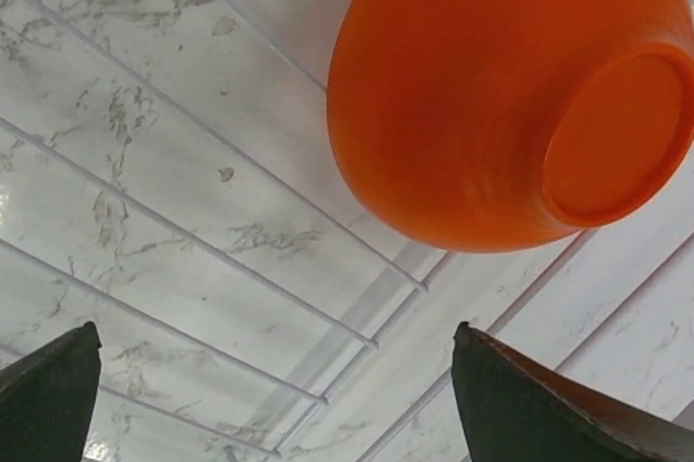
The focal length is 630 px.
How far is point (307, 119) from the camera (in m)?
0.21
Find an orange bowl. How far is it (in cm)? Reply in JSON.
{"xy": [517, 88], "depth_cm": 14.3}
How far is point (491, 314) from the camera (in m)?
0.29
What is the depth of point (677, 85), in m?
0.15
